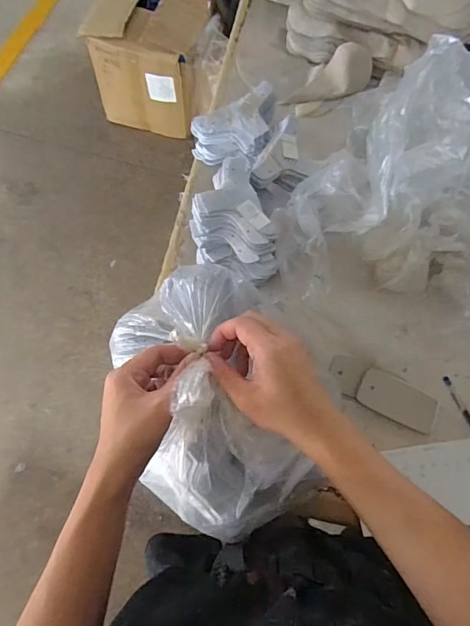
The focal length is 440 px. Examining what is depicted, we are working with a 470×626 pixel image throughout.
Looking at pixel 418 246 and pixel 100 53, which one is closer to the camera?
pixel 418 246

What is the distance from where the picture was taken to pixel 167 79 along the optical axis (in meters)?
1.603

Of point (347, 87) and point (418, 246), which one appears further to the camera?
point (347, 87)

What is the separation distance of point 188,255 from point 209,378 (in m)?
0.320

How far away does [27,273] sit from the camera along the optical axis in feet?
5.463

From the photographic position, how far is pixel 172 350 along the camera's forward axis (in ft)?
1.421

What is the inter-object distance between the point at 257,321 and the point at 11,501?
4.547 ft

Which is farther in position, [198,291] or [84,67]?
[84,67]

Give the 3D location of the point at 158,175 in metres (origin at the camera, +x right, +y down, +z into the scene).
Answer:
(-0.310, -0.555, 1.785)

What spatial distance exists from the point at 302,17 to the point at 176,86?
3.052 feet

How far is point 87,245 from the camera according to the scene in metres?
1.664

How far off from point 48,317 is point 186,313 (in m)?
1.320

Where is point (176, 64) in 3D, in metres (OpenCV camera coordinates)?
(-0.206, -0.876, 1.563)

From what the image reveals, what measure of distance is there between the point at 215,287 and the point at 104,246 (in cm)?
128.0

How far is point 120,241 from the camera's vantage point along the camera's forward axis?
1657mm

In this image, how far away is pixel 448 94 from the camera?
583 millimetres

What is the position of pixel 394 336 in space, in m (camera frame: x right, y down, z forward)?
(0.231, 0.034, 0.641)

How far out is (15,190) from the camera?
1.862 meters

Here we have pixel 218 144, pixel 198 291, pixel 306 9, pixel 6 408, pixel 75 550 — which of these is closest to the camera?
pixel 75 550

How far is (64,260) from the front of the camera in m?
1.675

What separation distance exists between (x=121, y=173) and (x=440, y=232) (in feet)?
5.182

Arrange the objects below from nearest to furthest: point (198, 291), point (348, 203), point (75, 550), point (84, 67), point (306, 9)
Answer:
point (75, 550) < point (198, 291) < point (348, 203) < point (306, 9) < point (84, 67)

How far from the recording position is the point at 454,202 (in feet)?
1.876
